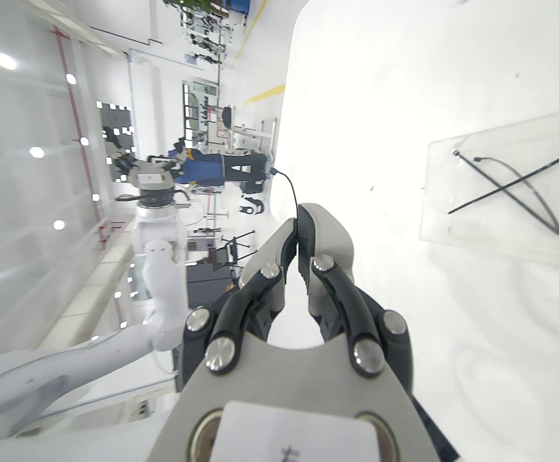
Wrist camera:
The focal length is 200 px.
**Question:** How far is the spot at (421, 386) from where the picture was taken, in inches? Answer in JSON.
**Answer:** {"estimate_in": 8.8}

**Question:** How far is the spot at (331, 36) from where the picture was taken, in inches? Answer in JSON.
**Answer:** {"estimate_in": 14.8}

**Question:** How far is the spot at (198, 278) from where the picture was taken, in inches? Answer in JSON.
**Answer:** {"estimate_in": 174.5}

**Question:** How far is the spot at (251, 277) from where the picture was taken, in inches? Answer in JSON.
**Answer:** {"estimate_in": 3.5}

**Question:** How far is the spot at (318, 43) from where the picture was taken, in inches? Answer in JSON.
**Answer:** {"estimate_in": 16.5}

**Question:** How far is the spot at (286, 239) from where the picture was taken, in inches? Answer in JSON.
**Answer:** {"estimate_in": 4.3}

